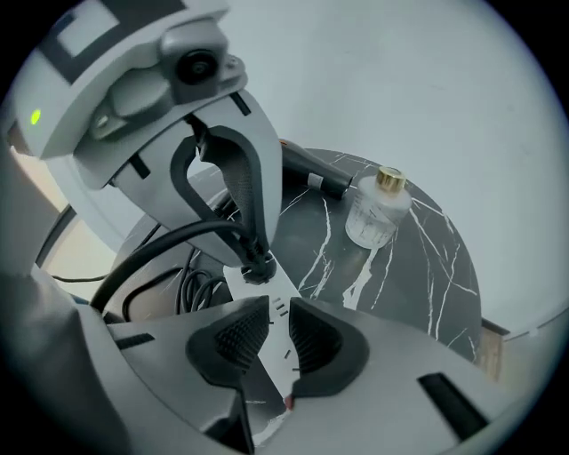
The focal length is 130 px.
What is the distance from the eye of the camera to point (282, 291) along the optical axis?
112 mm

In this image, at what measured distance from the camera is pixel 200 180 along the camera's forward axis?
1.159 ft

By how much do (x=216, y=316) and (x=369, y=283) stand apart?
154 mm

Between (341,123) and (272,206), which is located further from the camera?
(341,123)

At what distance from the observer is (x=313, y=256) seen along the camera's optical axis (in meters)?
0.163

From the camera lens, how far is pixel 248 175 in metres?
0.097

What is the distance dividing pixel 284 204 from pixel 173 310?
23.1cm

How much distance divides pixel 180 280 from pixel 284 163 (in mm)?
254

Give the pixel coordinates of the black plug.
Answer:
(259, 266)

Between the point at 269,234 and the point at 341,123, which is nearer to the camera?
the point at 269,234

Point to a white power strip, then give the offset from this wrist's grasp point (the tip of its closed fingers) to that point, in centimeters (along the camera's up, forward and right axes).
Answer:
(277, 301), offset (-0.8, 0.0, 0.2)

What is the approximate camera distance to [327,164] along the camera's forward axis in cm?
22.2

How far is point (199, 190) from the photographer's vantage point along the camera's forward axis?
1.024ft

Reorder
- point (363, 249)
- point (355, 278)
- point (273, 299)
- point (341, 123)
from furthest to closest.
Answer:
point (341, 123), point (363, 249), point (355, 278), point (273, 299)

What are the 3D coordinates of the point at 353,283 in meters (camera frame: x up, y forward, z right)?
(-0.059, 0.135, 0.079)

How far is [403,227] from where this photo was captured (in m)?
0.178

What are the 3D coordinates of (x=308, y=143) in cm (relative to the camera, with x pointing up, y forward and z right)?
(33.9, 46.3, 9.8)

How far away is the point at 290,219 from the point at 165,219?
16.4 cm

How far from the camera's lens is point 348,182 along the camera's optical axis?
8.01 inches
